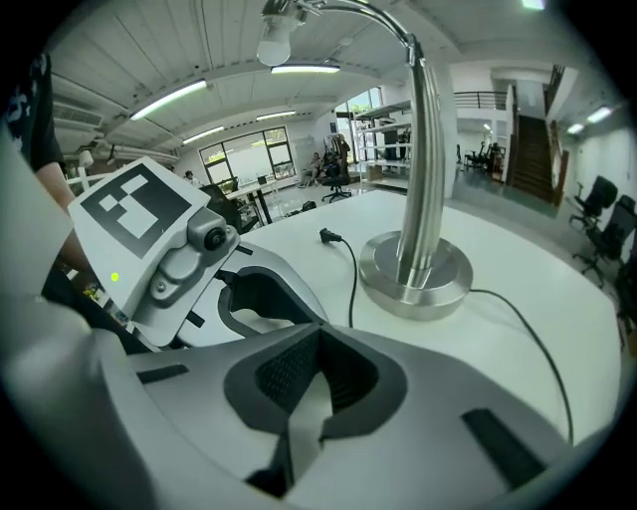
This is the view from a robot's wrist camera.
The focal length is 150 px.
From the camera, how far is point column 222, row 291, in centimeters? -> I'd estimate 10 centimeters.
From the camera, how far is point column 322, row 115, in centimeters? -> I'd estimate 404 centimeters.
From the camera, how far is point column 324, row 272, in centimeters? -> I'd estimate 23 centimeters.
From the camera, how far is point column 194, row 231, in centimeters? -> I'd estimate 8 centimeters.
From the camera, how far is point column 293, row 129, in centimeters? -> I'd estimate 422 centimeters.
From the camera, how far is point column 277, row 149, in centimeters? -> I'd estimate 444 centimeters.
